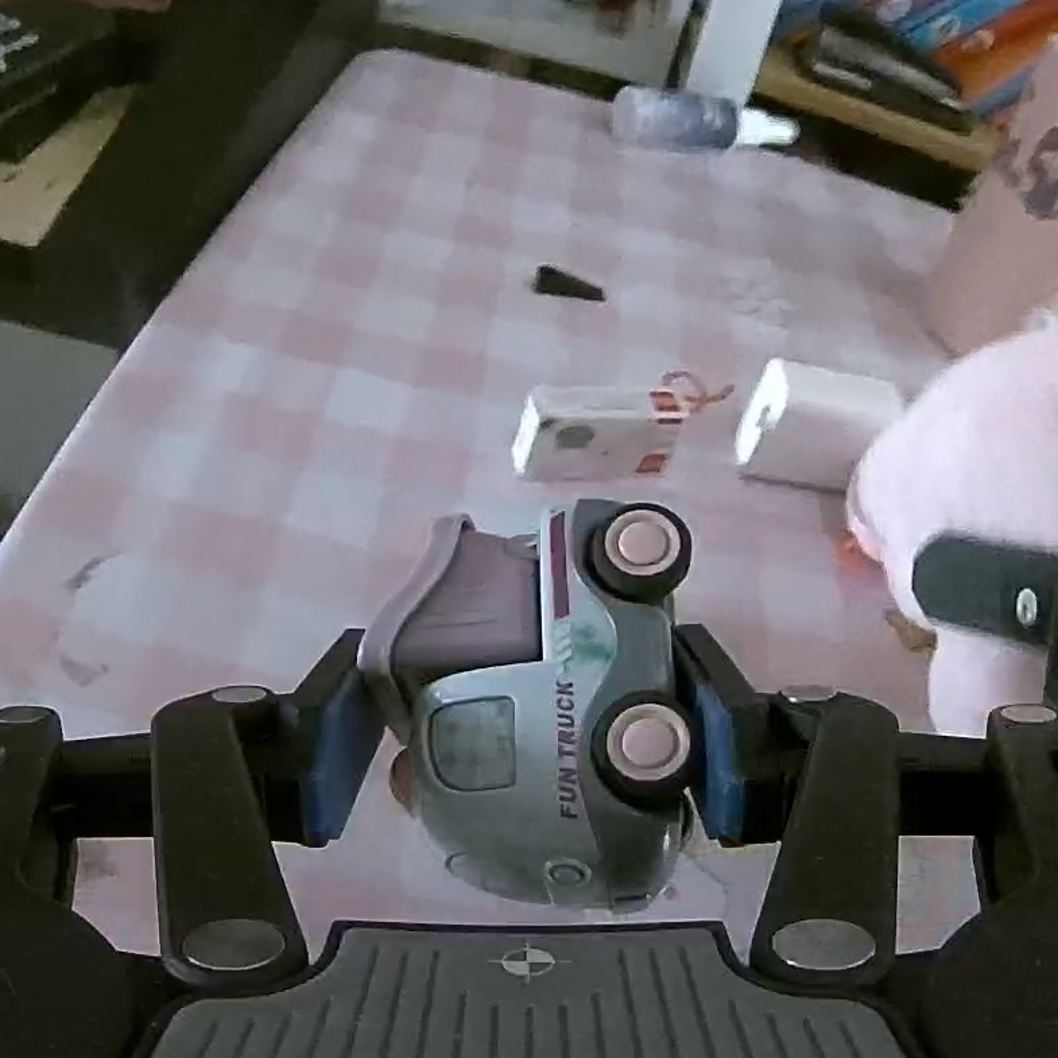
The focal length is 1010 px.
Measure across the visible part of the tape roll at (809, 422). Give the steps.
Actual size ≈ 4.5 cm
Opposite edges: (806, 485), (830, 369)
Apparent size = √((830 − 806)² + (485 − 369)²) = 118 px
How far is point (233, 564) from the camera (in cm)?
28.9
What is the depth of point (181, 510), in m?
0.299
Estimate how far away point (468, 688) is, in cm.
12.0
